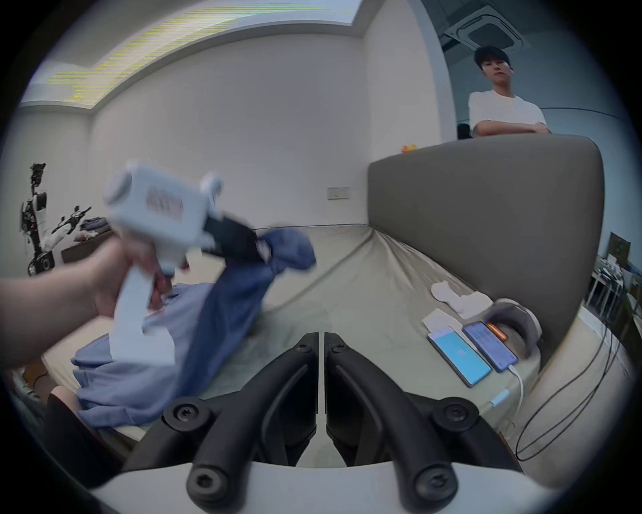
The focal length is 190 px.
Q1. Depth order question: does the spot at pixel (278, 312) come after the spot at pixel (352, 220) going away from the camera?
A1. no

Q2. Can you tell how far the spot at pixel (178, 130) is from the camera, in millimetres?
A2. 1062 millimetres

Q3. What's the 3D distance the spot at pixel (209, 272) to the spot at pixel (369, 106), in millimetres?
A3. 1627 millimetres

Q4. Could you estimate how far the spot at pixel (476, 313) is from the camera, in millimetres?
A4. 388 millimetres

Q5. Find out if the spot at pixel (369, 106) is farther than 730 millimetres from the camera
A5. yes

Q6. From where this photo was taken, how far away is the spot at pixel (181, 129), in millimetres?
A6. 1067 millimetres

